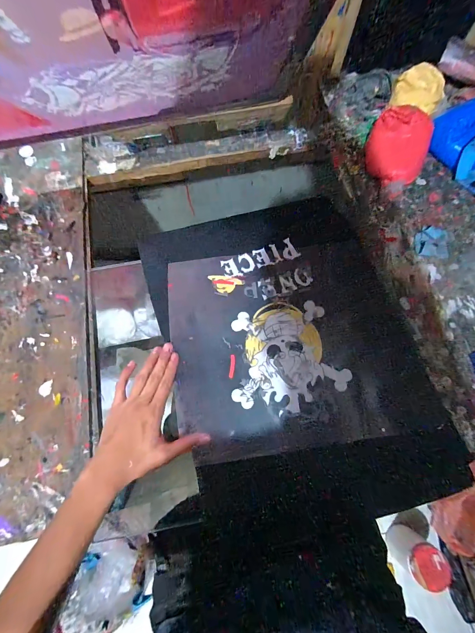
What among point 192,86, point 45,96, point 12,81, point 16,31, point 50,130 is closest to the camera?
point 16,31

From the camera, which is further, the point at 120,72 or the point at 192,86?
the point at 192,86

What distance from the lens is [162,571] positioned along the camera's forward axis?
0.394 metres

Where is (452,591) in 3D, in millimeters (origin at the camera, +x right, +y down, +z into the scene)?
(632, 810, 809)

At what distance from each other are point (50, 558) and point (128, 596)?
1.875ft

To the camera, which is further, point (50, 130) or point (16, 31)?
point (50, 130)

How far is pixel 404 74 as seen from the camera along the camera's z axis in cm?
52.2

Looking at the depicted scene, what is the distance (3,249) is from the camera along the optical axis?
47.3 centimetres

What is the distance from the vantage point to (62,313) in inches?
17.66

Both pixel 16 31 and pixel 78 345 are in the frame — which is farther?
pixel 78 345

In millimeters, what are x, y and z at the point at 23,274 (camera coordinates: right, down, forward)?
(-359, -71, 463)

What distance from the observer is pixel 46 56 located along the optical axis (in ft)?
0.879

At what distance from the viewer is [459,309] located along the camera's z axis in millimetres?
444

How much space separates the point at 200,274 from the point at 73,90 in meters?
0.273

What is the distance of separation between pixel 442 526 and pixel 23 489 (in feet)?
2.623

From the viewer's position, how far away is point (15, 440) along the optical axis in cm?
39.6

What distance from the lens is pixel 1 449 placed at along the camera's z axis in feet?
1.287

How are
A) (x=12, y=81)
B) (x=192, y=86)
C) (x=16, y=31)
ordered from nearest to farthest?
(x=16, y=31) < (x=12, y=81) < (x=192, y=86)

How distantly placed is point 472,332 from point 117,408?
548 millimetres

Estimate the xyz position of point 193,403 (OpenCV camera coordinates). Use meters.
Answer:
(-0.063, 0.125, 0.396)

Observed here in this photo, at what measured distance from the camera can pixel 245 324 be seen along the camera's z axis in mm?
436

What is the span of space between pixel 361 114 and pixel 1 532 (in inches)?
35.40

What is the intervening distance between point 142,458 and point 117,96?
0.471m
